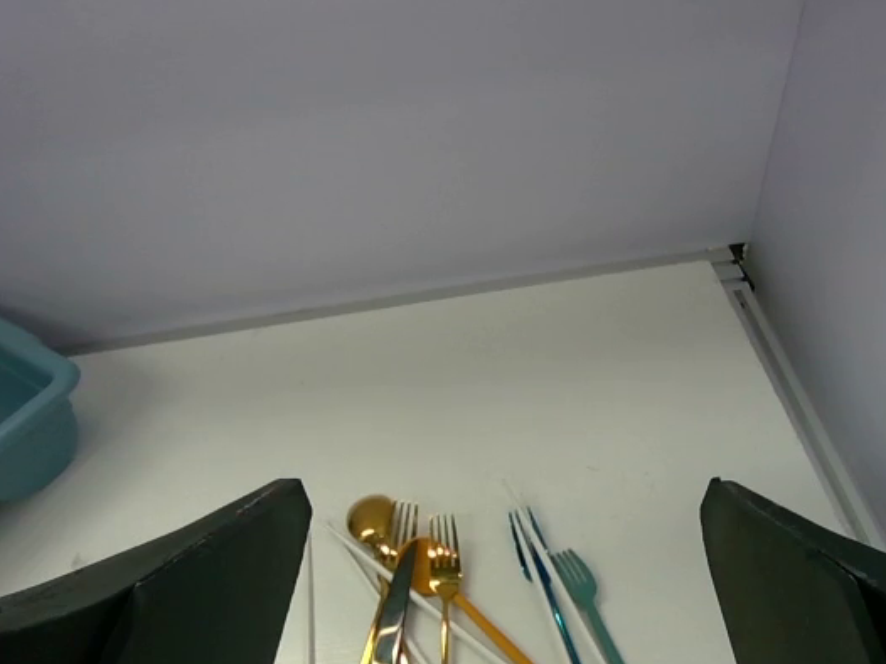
Is the gripper's horizontal pixel coordinate larger or smaller than the copper-gold spoon at (373, 521)'s, when x is measured from the right edge of the camera image?
Answer: smaller
In the camera's view, which direction should the gripper travel to get farther from the copper-gold spoon at (373, 521), right or left?
Answer: right
